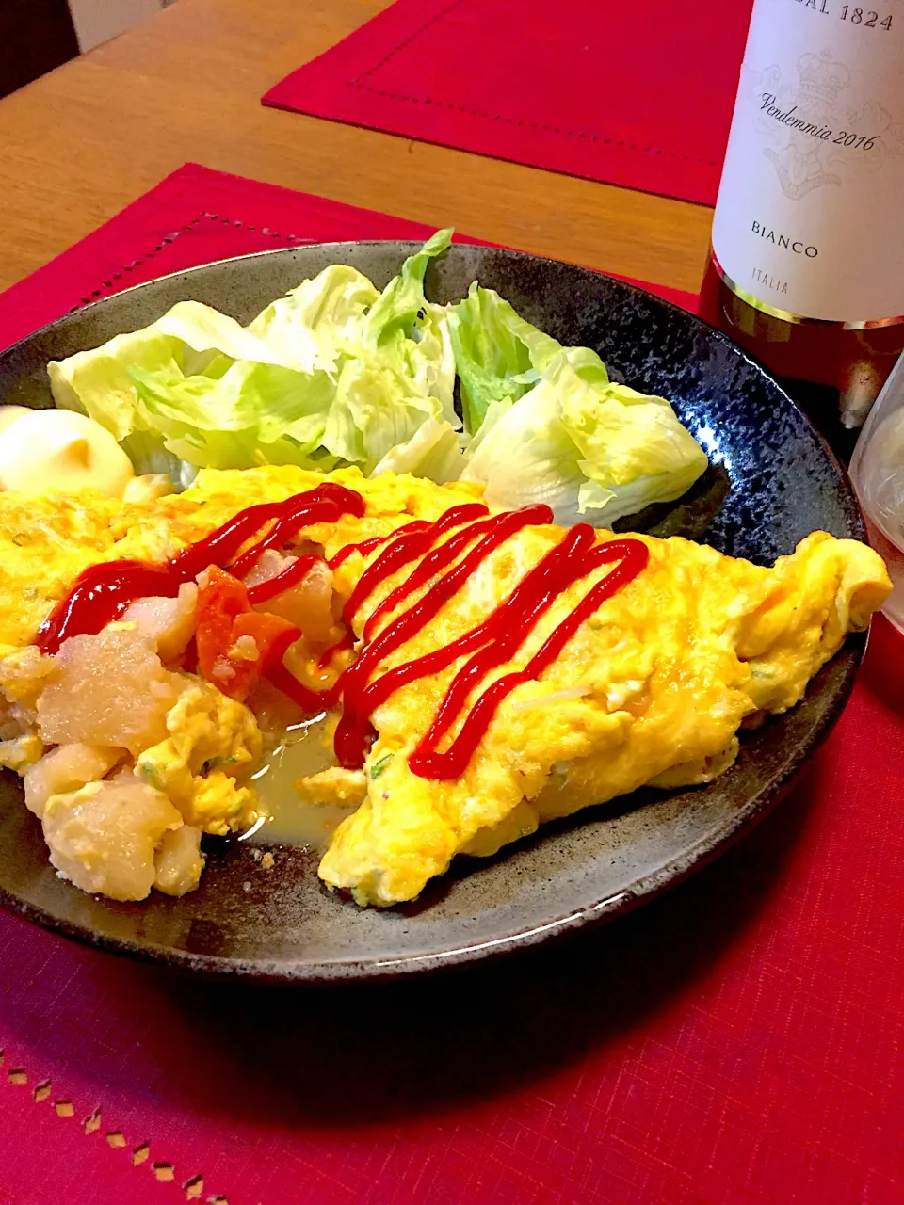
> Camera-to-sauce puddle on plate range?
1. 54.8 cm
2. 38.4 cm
2
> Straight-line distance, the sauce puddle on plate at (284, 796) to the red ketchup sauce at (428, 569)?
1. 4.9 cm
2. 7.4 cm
2
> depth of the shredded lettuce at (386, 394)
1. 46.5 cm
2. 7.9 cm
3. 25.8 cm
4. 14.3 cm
1
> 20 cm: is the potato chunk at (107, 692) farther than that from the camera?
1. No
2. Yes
2
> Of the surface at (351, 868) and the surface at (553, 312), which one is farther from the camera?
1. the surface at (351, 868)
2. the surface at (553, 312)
2
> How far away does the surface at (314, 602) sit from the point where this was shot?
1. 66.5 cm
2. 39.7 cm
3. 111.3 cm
2
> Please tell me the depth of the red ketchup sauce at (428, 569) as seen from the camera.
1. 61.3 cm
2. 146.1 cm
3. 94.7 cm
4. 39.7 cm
4
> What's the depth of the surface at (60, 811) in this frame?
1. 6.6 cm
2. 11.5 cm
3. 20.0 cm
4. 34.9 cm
4
